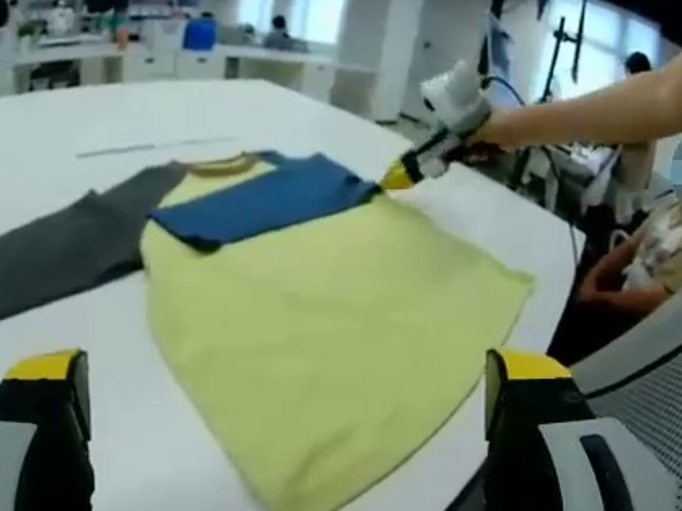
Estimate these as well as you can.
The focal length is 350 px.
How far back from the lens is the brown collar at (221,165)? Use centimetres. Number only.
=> 43.7
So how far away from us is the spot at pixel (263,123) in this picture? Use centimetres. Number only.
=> 68.1
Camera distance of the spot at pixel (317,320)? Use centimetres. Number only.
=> 26.4
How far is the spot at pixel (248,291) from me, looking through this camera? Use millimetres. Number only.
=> 268
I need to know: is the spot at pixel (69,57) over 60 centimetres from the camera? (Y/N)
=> Y.
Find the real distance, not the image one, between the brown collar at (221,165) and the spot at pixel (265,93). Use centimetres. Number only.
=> 62.2
